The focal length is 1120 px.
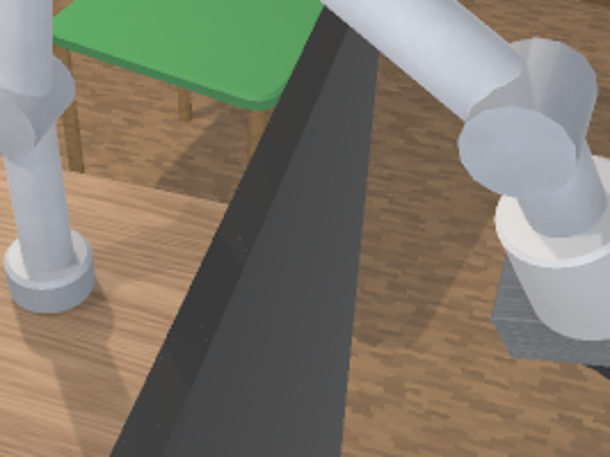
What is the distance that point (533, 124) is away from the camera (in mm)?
516

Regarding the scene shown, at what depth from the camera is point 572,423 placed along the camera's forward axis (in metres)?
1.865

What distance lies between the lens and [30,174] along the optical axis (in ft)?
2.534

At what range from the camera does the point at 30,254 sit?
2.723ft

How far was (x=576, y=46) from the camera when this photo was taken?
8.612 ft

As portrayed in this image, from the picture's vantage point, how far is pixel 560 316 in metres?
0.622

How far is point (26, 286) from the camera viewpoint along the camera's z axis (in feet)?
2.735

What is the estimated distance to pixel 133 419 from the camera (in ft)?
1.508
